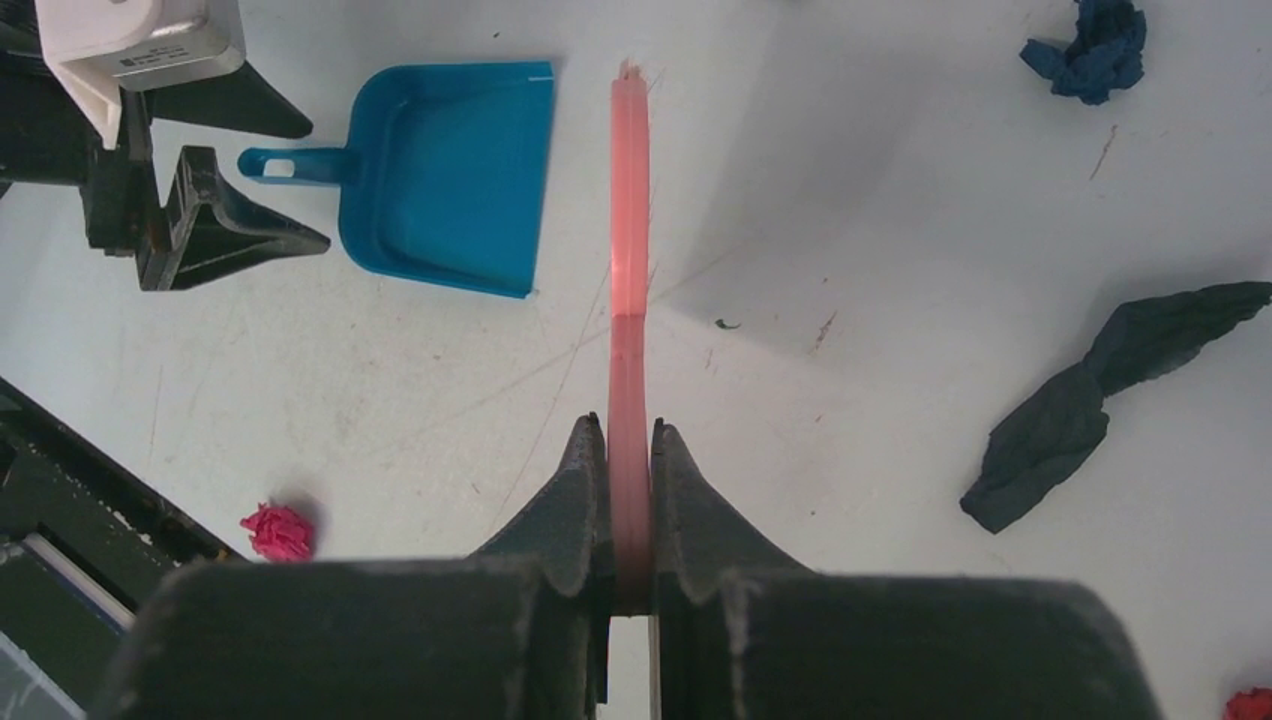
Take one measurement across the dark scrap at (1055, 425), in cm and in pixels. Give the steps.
Real size ≈ 13.2 cm
Opposite edges: (961, 507), (1216, 285)
Apparent size = √((1216 - 961)² + (507 - 285)²) = 338 px
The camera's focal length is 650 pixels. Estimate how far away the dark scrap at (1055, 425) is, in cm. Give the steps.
Depth = focal length × real size / apparent size = 650 × 13.2 / 338 = 25.4 cm
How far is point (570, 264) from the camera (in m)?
0.343
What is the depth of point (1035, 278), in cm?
28.2
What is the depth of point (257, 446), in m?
0.394
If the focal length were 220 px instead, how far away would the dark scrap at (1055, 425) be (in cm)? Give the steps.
Depth = focal length × real size / apparent size = 220 × 13.2 / 338 = 8.6 cm
